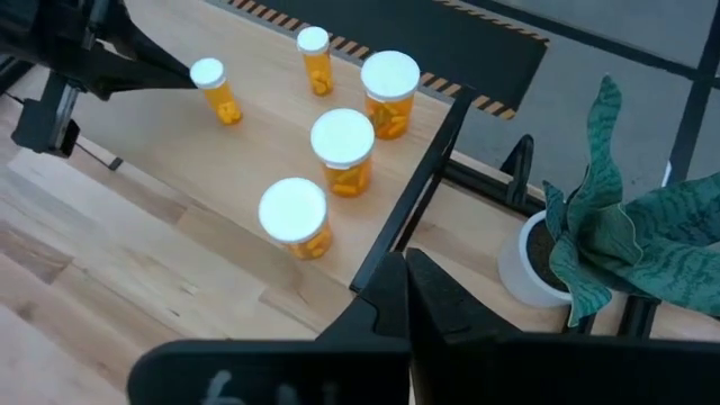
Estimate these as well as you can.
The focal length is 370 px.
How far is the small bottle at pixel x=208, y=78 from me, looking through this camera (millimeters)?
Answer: Roughly 289 millimeters.
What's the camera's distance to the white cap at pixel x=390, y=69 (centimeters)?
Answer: Roughly 28.4 centimeters.
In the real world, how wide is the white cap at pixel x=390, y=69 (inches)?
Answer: Roughly 1.7 inches.
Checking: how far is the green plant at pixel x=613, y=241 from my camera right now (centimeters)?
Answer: Roughly 27.1 centimeters.
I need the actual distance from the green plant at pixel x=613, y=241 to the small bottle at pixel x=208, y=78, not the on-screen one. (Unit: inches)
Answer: Roughly 13.2 inches.
